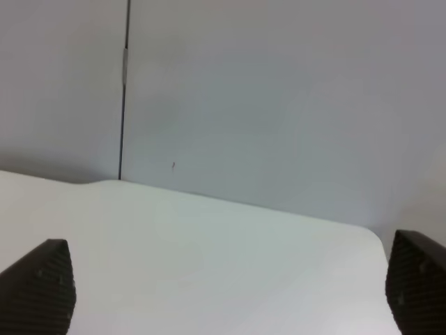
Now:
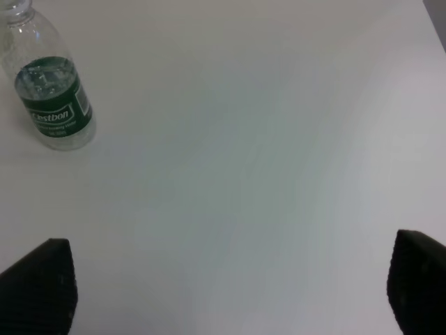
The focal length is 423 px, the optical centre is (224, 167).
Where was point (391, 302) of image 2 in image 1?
on the gripper
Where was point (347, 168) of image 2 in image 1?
out of view
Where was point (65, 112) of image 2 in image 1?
out of view
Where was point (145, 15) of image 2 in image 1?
[96, 213]
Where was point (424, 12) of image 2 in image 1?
[381, 259]
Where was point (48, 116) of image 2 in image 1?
out of view
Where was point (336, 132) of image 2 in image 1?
out of view
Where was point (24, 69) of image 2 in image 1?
out of view
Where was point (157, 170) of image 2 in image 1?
out of view
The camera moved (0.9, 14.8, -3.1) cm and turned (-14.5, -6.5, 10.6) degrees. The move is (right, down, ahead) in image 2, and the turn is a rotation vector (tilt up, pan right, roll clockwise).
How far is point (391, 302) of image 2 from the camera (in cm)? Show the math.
In image 1: it moves with the camera, so can't triangulate
Depth by eye ≈ 12.2 cm
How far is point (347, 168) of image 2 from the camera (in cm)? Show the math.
In image 1: out of view, so can't triangulate
Depth by eye ≈ 43.2 cm
